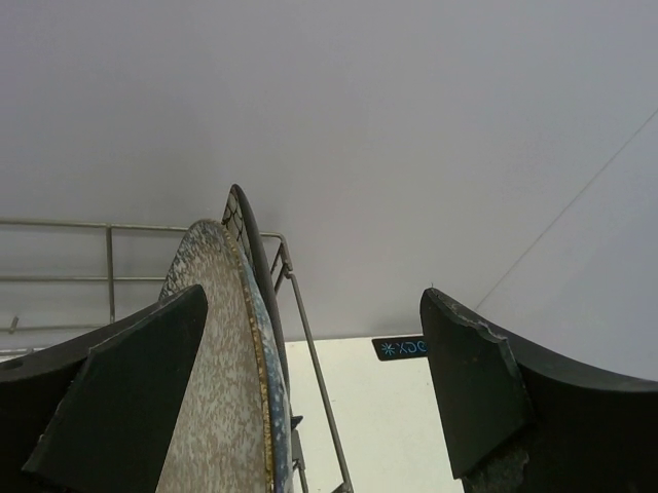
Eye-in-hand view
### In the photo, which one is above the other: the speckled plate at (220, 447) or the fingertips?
The fingertips.

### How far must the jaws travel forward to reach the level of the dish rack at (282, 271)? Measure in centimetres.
14.0 cm.

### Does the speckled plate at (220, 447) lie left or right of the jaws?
Left.

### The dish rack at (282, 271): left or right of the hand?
Left.

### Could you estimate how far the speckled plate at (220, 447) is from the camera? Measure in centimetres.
18.2 cm.

